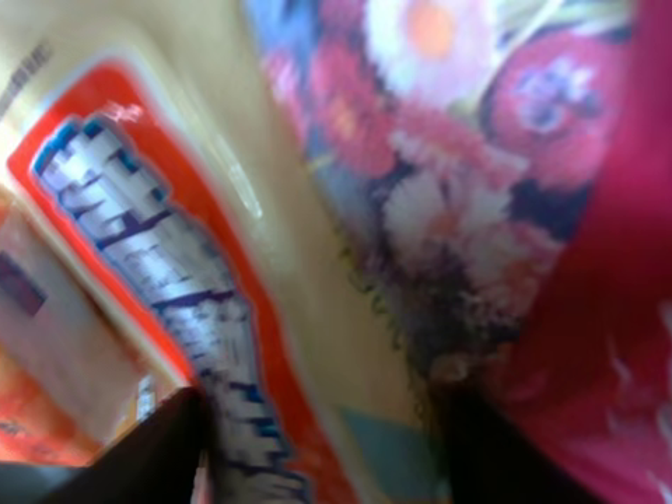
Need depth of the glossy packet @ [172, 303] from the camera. 7.5 centimetres.
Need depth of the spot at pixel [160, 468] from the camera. 7.1 centimetres.
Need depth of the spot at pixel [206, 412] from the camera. 8.3 centimetres.
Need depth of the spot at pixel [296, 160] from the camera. 6.1 centimetres.
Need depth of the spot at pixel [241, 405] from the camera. 7.4 centimetres.
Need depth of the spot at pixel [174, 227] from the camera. 6.6 centimetres.
